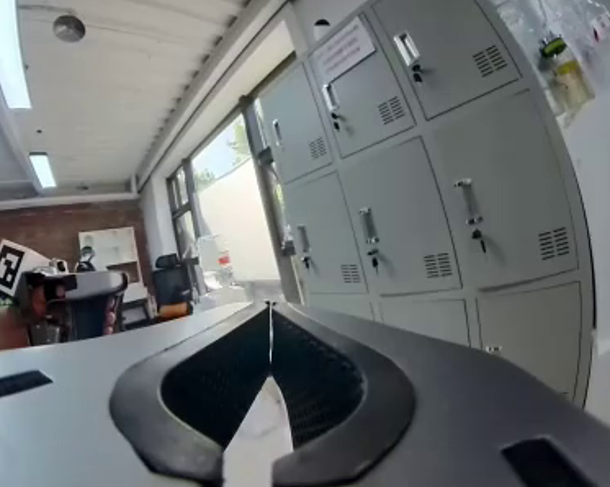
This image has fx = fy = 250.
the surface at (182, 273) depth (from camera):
2.92 m
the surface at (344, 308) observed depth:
0.92 m
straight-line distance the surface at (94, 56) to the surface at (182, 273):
2.54 m
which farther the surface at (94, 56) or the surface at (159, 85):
the surface at (159, 85)
